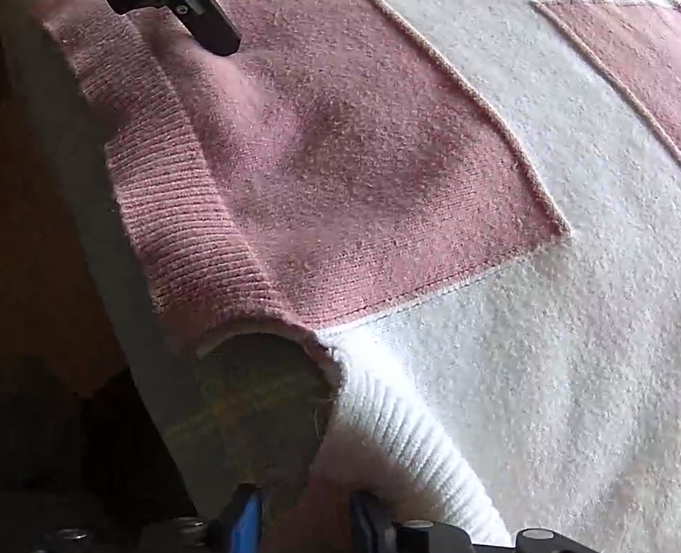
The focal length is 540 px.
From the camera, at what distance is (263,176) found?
217 mm

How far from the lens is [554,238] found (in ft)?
0.714

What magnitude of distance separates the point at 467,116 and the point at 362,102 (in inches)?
1.88

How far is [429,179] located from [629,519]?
15.9 centimetres

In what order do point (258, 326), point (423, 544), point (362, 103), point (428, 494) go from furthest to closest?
point (362, 103)
point (258, 326)
point (428, 494)
point (423, 544)

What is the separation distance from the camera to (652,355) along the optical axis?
0.666 ft

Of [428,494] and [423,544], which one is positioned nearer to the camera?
[423,544]

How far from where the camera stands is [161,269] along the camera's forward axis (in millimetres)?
178

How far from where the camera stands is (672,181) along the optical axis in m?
0.245

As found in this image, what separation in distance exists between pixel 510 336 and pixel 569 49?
0.623 feet

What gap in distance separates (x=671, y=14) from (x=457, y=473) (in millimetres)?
416

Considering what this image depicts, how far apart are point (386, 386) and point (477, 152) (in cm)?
13.5

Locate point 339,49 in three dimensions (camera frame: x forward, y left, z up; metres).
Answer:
(0.254, -0.001, 0.114)

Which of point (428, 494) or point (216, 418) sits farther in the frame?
point (216, 418)

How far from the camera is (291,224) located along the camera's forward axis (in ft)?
0.686

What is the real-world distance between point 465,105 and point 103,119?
16.5cm

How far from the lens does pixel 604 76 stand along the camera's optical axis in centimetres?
27.3

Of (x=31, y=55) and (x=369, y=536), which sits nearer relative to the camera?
(x=369, y=536)

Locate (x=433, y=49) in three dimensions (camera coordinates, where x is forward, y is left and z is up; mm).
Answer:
(259, -48, 118)

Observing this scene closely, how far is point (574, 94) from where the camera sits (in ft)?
0.854

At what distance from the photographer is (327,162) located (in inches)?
8.78

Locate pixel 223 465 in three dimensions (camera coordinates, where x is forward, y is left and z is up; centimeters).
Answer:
(15.8, 3.6, -5.8)

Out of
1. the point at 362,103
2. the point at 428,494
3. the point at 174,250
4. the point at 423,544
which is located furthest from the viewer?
the point at 362,103
